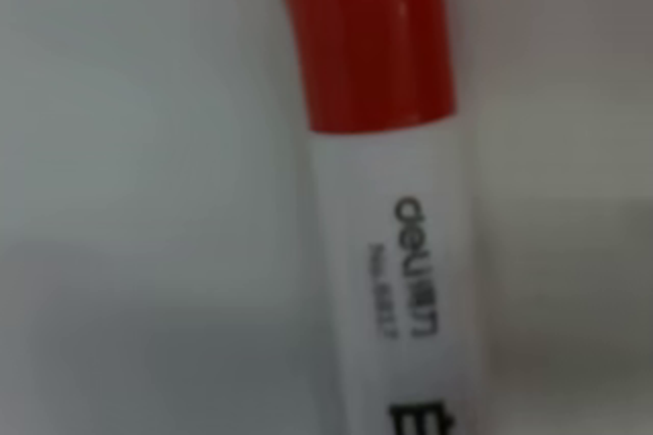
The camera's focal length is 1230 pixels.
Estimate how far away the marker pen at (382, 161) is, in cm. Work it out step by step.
True size ≈ 1.4 cm
Endpoints: (314, 169), (458, 153)
Size in the image = √((458 - 314)² + (169 - 153)²) = 145 px
Depth = focal length · true size / size in the image = 1230 · 1.4 / 145 = 11.9 cm
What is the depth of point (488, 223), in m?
0.128
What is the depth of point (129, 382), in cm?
14.1
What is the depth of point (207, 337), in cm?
13.7
